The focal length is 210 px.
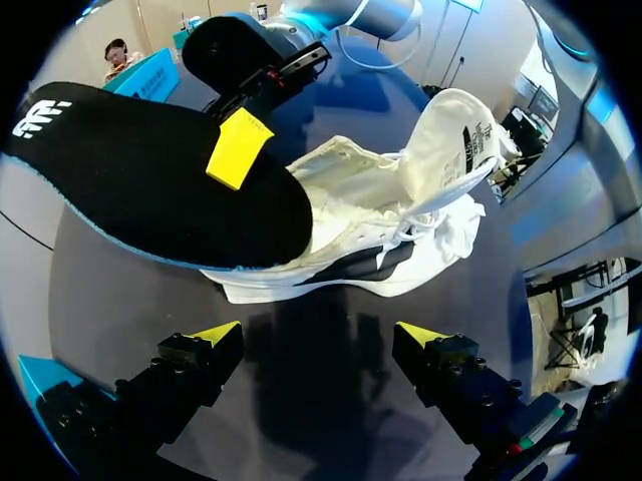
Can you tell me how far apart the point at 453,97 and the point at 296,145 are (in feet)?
0.752

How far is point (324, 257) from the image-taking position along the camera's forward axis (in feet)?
0.396

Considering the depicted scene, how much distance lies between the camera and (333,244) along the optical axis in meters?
0.117

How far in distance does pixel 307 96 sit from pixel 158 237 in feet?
1.242

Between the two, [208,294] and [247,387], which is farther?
[208,294]

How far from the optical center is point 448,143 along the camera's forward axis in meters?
0.100

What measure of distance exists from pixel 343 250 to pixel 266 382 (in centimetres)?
15.4

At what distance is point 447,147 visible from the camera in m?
0.103

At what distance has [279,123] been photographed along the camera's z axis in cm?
28.9

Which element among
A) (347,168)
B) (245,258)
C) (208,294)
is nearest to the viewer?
(245,258)

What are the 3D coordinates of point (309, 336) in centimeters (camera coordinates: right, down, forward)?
(-0.9, 8.6, 18.9)

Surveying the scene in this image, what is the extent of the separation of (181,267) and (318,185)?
183 mm

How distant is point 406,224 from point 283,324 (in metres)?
0.143

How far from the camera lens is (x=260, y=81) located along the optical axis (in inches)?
4.36

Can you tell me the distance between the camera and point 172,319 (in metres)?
0.184

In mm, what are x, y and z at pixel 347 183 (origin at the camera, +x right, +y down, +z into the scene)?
(22, -49, 161)

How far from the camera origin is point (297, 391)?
6.63 inches

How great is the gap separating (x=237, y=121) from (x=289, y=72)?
0.068m

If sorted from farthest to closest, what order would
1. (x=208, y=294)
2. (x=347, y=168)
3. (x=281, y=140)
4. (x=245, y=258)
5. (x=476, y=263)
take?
(x=281, y=140)
(x=476, y=263)
(x=208, y=294)
(x=347, y=168)
(x=245, y=258)

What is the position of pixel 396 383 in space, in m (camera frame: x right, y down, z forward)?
(0.079, 0.141, 0.173)

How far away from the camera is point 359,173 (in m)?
0.147

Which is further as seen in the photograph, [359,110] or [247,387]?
[359,110]
